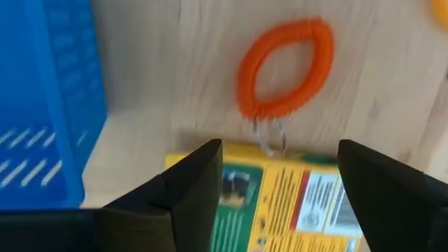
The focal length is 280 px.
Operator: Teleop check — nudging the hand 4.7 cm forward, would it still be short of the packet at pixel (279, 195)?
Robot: No.
